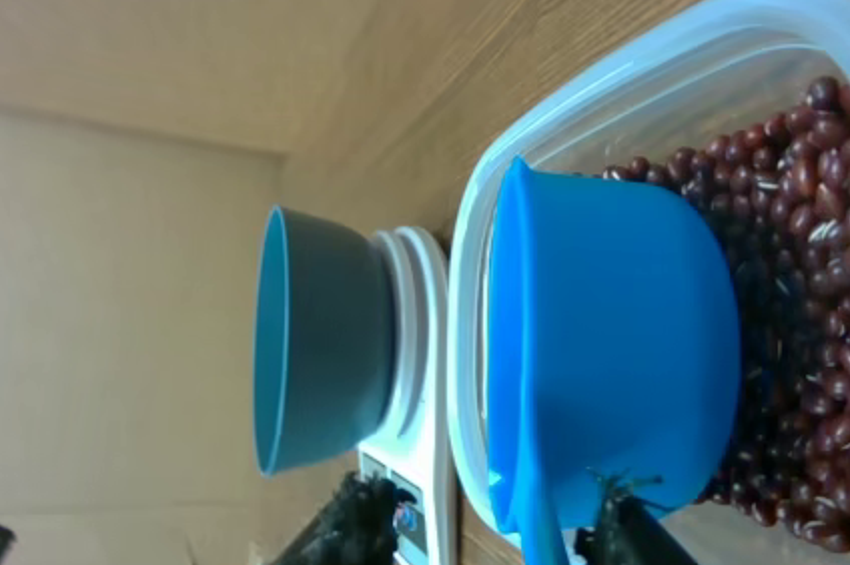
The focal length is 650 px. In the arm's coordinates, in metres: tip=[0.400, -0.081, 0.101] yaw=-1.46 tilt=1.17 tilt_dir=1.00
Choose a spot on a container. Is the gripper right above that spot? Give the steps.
Container: pixel (716, 71)
Going straight down, the gripper lands at: (820, 489)
Gap right in the image ≈ 0.004 m
Gap up in the image ≈ 0.082 m
Image right, in the arm's axes = (cos(yaw), sin(yaw)) = (cos(-1.46), sin(-1.46)) = (0.111, -0.994)
Image up, in the arm's axes = (-sin(yaw), cos(yaw)) = (0.994, 0.111)
Move = gap right × image right + gap up × image up = 0.004 × (0.111, -0.994) + 0.082 × (0.994, 0.111) = (0.082, 0.005) m
Target = tip + move = (0.400, -0.081) + (0.082, 0.005) = (0.482, -0.076) m
Length of the move = √(0.082² + 0.005²) = 0.082 m
Lined up (within 0.02 m)? 0.082 ≥ 0.02, so no
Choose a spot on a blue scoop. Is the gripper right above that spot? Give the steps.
Blue scoop: pixel (614, 345)
Going straight down, the gripper lands at: (820, 489)
Gap right in the image ≈ 0.003 m
Gap up in the image ≈ 0.026 m
Image right, in the arm's axes = (cos(yaw), sin(yaw)) = (cos(-1.46), sin(-1.46)) = (0.111, -0.994)
Image up, in the arm's axes = (-sin(yaw), cos(yaw)) = (0.994, 0.111)
Move = gap right × image right + gap up × image up = 0.003 × (0.111, -0.994) + 0.026 × (0.994, 0.111) = (0.026, 0.000) m
Target = tip + move = (0.400, -0.081) + (0.026, 0.000) = (0.426, -0.081) m
Length of the move = √(0.026² + 0.000²) = 0.026 m
Lined up (within 0.02 m)? 0.026 ≥ 0.02, so no
